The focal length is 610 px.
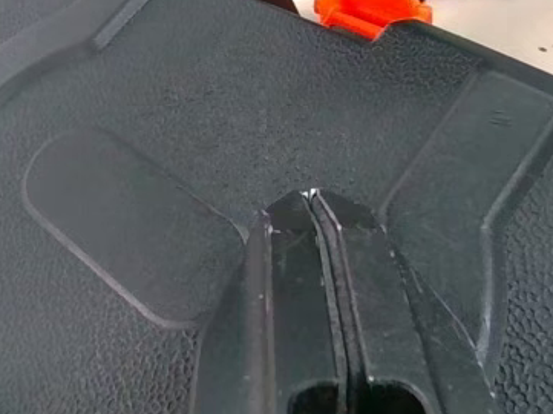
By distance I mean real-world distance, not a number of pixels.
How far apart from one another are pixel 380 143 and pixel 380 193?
0.036 feet

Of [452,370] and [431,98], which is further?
[431,98]

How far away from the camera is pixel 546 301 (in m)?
0.094

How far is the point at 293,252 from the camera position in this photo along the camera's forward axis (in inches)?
3.06

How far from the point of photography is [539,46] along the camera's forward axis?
0.594 ft

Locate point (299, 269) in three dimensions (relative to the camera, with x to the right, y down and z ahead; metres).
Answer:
(0.003, 0.007, 0.073)

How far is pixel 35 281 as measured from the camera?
4.59 inches

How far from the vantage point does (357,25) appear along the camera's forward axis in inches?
5.27

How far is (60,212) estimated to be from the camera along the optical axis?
0.123 m

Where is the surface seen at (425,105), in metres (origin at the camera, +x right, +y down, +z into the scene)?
(0.028, -0.019, 0.115)

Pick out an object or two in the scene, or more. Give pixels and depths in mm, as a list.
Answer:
- latch (371,3): 136 mm

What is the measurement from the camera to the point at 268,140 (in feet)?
0.392

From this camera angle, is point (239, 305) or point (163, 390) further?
point (163, 390)

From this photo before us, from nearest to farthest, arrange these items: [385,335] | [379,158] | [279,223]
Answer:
1. [385,335]
2. [279,223]
3. [379,158]

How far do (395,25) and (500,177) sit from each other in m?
0.042

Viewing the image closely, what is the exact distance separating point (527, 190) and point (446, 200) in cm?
1.4

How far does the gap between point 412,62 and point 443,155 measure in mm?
24

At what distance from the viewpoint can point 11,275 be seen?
0.119 meters
